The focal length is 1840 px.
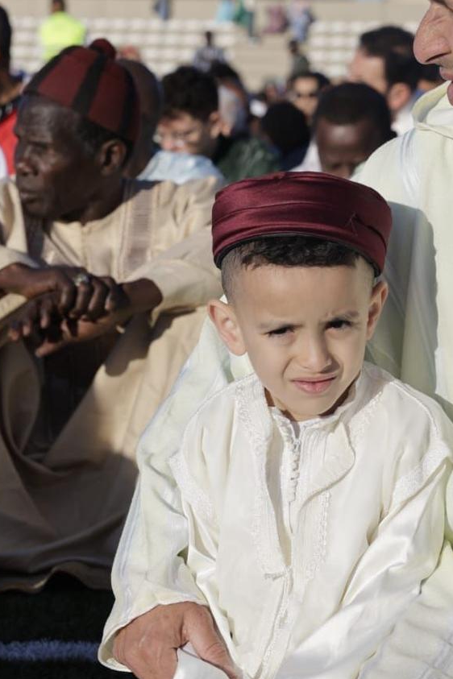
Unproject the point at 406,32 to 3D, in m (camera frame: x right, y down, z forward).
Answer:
(0.96, -1.63, 9.67)

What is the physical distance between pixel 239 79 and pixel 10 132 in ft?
20.3

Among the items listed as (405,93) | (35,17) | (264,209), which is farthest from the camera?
(35,17)

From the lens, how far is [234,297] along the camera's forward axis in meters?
3.53

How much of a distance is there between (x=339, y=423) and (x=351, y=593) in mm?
329

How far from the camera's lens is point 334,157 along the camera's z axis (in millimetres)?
7214

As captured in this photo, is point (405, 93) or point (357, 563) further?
point (405, 93)

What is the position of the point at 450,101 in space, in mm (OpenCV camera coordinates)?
(433, -461, 3518)

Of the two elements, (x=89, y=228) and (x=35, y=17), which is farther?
(x=35, y=17)

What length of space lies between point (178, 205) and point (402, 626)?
3.24 meters

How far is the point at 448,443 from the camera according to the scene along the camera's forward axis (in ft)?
11.6

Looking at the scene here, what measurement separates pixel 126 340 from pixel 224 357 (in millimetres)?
2586

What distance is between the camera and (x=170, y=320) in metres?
6.35

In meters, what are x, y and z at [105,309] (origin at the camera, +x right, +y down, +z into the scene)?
(-0.39, -0.10, 5.95)

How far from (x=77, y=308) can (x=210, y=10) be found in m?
36.1

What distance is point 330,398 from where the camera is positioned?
3489 mm

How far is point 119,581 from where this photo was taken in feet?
12.3

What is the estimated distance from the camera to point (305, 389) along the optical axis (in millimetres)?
3464

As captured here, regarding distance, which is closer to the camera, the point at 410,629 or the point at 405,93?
the point at 410,629

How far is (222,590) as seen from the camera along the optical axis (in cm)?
363

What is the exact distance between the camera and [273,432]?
358 centimetres

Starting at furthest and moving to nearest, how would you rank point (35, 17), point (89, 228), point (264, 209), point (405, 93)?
point (35, 17), point (405, 93), point (89, 228), point (264, 209)

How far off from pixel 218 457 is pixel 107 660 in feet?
1.63
